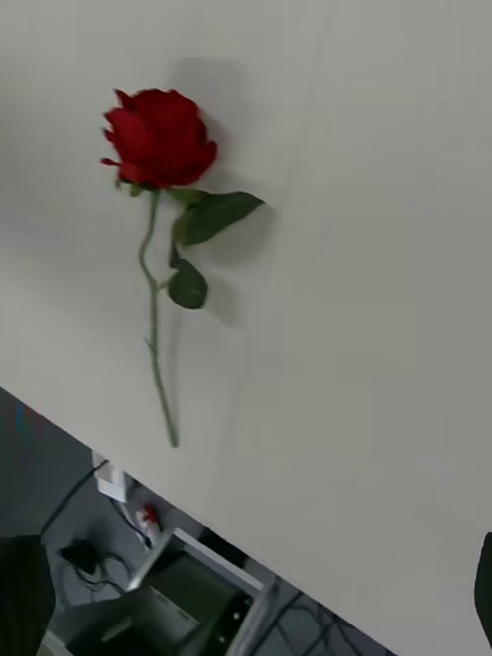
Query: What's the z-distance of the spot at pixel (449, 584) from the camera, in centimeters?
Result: 36.7cm
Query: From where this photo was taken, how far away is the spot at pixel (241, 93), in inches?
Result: 13.2in
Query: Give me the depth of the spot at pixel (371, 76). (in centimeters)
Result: 29.0cm
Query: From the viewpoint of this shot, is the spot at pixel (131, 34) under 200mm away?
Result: no
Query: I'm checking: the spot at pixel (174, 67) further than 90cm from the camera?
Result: no
